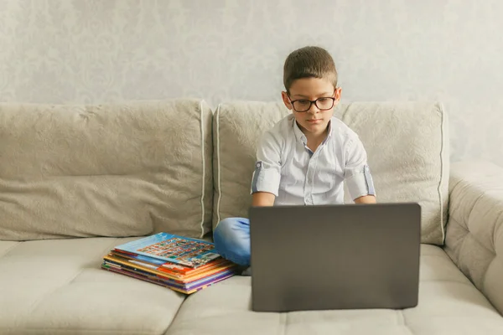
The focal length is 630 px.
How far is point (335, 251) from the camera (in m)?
1.43
